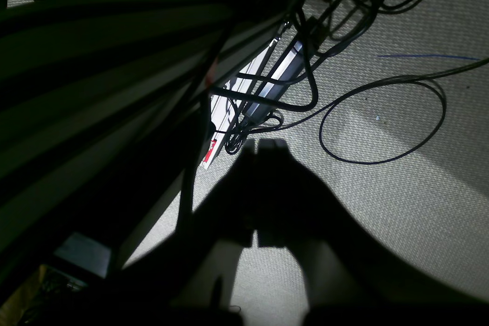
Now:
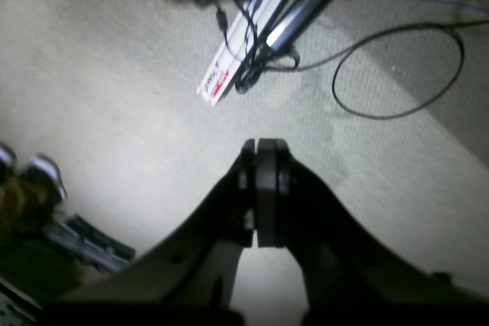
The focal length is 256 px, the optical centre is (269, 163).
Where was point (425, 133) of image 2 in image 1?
[421, 173]
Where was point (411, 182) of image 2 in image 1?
[415, 217]
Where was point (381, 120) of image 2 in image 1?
[373, 165]
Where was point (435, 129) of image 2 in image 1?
[430, 168]
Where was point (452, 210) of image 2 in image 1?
[463, 240]
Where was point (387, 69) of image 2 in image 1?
[371, 119]
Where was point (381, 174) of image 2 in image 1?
[382, 212]
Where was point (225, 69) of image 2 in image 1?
[212, 137]
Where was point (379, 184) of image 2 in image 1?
[382, 221]
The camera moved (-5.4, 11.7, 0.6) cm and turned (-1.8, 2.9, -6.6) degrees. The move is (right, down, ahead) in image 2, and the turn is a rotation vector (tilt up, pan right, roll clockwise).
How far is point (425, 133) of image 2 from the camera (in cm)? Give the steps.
Match in image 1: (421, 173)
Lens distortion: small
With the camera's turn undone = (421, 173) rotated by (1.8, -2.9, 6.6) degrees = (402, 181)
Shift in y = 181 - 133 = 48 px
Pixels from centre = 181 - 163 = 18 px
Depth = (focal length * move down - pixels from centre * move ahead) / shift = (256 * 11.7 - 18 * 0.6) / 48 = (2995.2 - 10.8) / 48 = 2984.4 / 48 = 62.2 cm
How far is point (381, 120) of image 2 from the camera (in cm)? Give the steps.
Match in image 1: (373, 165)
Lens distortion: small
With the camera's turn undone = (373, 165) rotated by (1.8, -2.9, 6.6) degrees = (358, 168)
Shift in y = 168 - 120 = 48 px
Pixels from centre = 168 - 163 = 5 px
Depth = (focal length * move down - pixels from centre * move ahead) / shift = (256 * 11.7 - 5 * 0.6) / 48 = (2995.2 - 3) / 48 = 2992.2 / 48 = 62.3 cm
